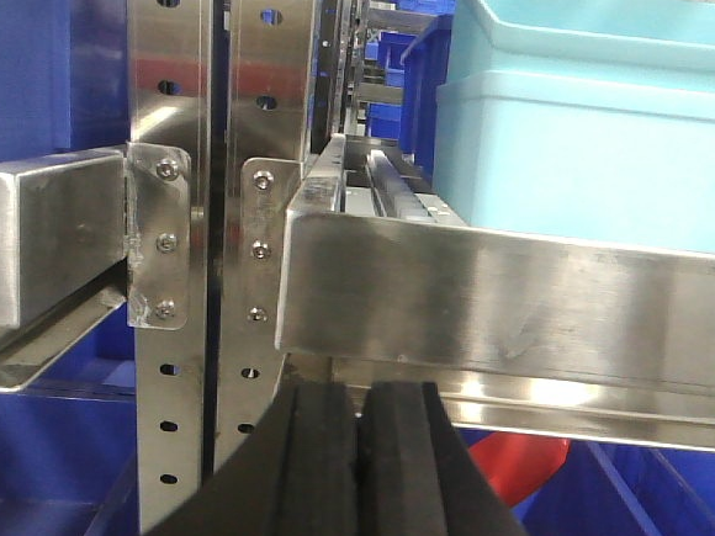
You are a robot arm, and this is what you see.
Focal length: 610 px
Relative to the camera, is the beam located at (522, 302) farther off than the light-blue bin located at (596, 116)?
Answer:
no
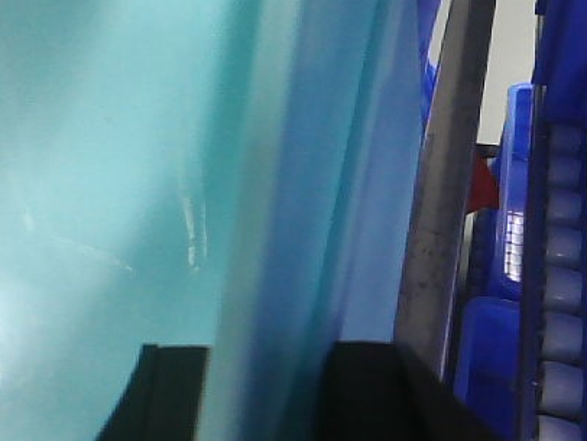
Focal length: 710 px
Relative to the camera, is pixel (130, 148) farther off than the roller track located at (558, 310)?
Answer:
no
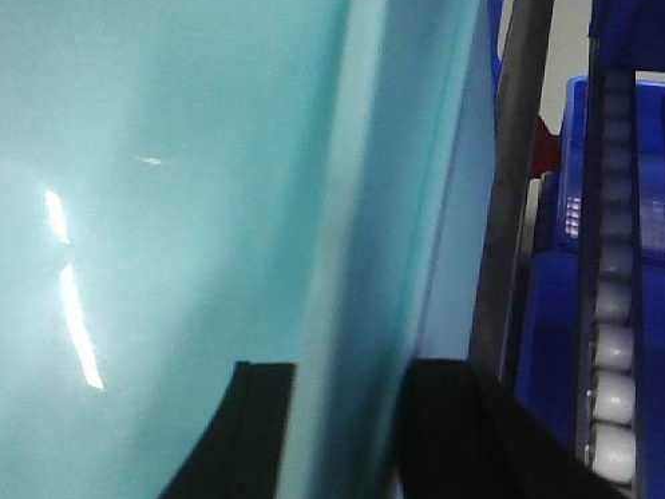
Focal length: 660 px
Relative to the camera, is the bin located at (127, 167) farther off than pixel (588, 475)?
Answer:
yes
